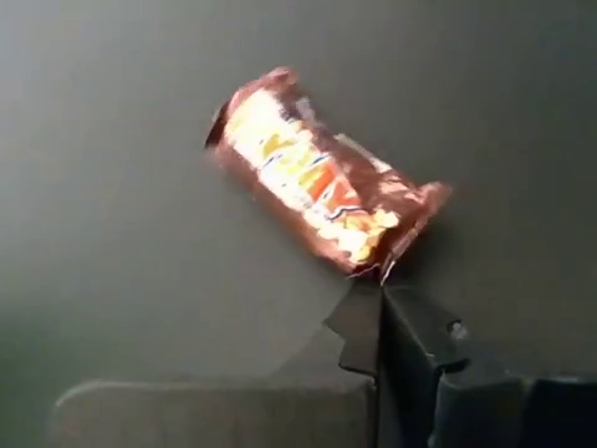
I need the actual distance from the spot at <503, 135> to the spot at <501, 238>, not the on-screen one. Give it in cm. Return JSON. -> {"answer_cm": 3.5}
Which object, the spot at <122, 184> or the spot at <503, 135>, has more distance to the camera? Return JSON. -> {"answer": "spot at <122, 184>"}
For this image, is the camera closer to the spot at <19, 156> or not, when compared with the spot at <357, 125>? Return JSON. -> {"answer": false}
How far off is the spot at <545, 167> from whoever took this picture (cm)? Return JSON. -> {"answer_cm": 11.0}
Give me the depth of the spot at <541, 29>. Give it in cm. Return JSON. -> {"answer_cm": 13.1}
